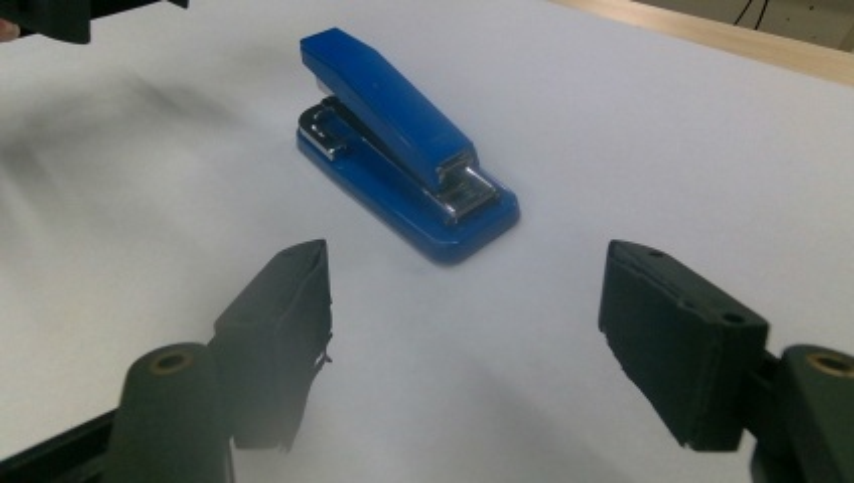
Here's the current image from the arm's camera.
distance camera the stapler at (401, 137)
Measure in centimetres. 18.1 cm.
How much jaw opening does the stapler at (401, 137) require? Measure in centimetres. 5.7 cm.
